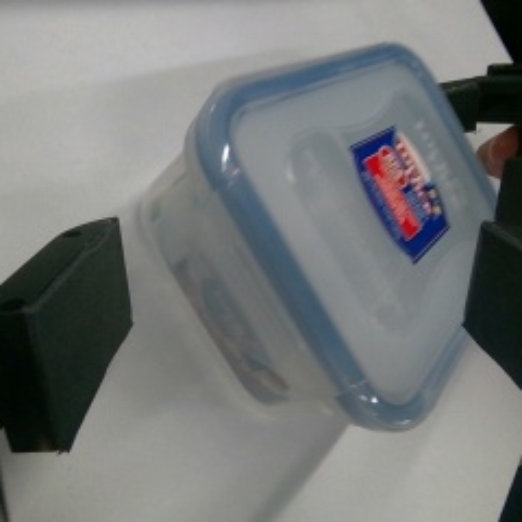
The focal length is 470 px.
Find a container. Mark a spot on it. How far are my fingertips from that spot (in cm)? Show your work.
Where the fingertips would meet: at (288, 240), depth ~ 10.8 cm
Container: at (316, 207), depth ~ 11.2 cm
Ahead = object depth - fingertip depth = 11.2 - 10.8 = 0.4 cm
Right of the fingertips ~ 0.7 cm
Down from the fingertips ~ -0.8 cm
Distance = sqrt(ahead**2 + right**2 + down**2) = sqrt(0.4**2 + 0.7**2 + (-0.8)**2) = 1.1 cm
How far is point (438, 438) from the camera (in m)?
0.199
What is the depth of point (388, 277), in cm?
12.0
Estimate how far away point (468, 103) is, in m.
0.211
